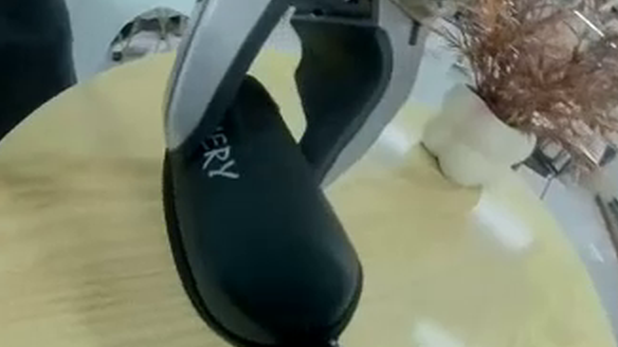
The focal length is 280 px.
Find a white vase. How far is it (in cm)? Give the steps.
Location: (480, 137)
Opposite edges: (447, 179), (494, 116)
Apparent size = sqrt((494 - 447)**2 + (179 - 116)**2) = 79 px
Physical size ~ 7.4 cm
Depth = focal length * physical size / apparent size = 280 * 7.4 / 79 = 26.2 cm
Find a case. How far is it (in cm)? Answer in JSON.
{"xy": [251, 220], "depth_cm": 9.6}
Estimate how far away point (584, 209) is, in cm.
299.1
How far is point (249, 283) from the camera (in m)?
0.091
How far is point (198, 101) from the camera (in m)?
0.090
